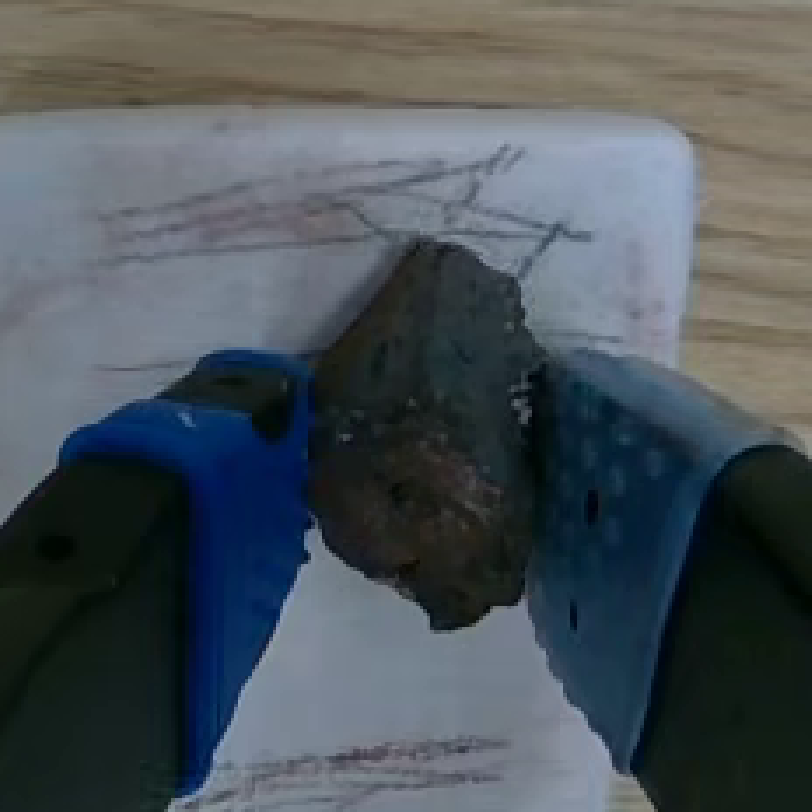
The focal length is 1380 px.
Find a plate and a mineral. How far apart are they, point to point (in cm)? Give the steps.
Plate: pixel (50, 267), depth ≈ 11.2 cm
Mineral: pixel (425, 432), depth ≈ 12.4 cm
Gap across the image ≈ 3.5 cm
Depth gap = 12.4 - 11.2 = 1.2 cm
Straight-line distance = sqrt(gap across the image^2 + depth gap^2) = sqrt(3.5^2 + 1.2^2) = 3.7 cm
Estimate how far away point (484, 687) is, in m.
0.129
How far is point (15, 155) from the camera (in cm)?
11.1
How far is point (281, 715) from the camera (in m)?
0.132
